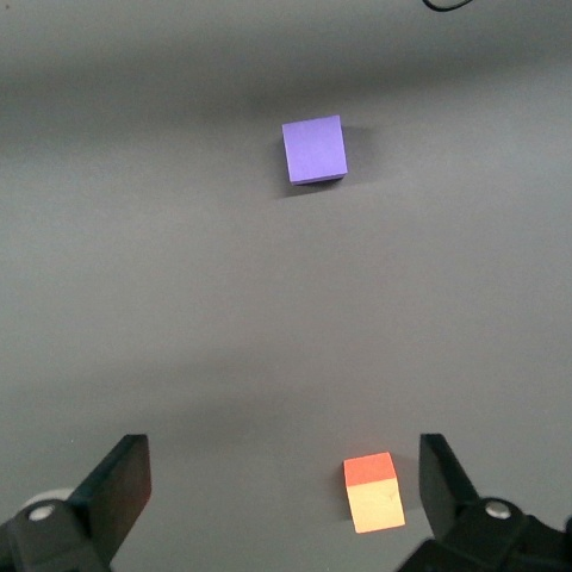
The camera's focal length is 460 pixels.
Across, is the purple block @ <315, 149> bigger than 0.03 m? (yes/no)

yes

Please determine how far apart the orange block @ <373, 492> and the purple block @ <315, 149> are. Roughly is fine.

0.40 m

Tell me the distance from the viewpoint to the purple block @ <315, 149>. Roughly is fine.

0.48 m

